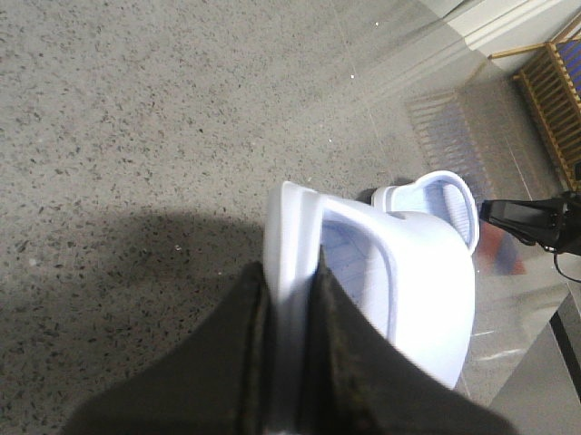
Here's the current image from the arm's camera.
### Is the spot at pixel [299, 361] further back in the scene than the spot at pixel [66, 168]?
no

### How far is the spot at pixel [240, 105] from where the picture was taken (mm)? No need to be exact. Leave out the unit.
326

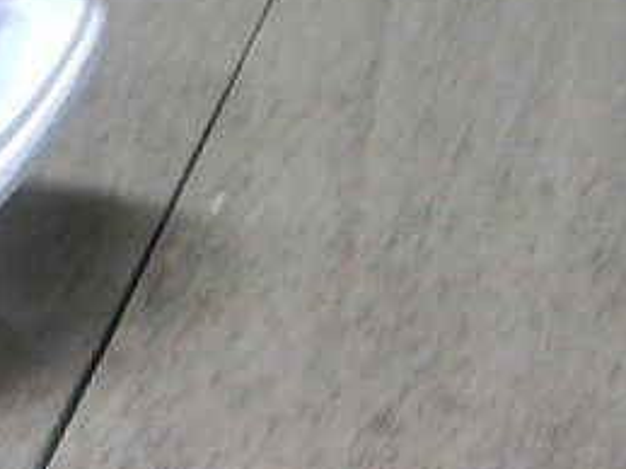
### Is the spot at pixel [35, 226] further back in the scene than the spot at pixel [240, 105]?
no

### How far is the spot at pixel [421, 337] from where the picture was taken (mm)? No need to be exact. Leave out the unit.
359

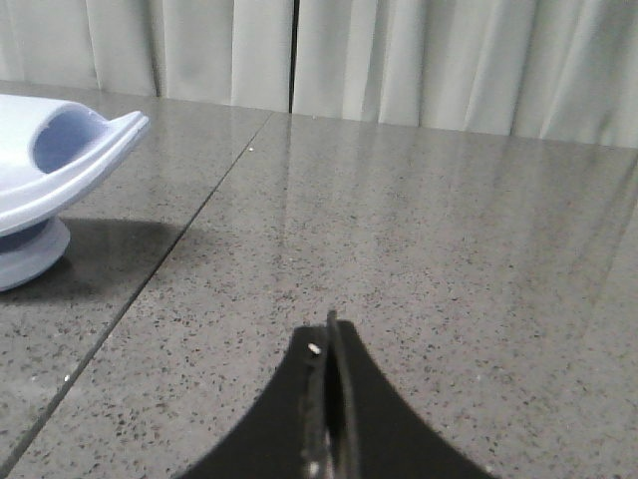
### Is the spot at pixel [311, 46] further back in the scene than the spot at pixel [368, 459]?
yes

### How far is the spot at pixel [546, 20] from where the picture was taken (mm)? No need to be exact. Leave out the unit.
650

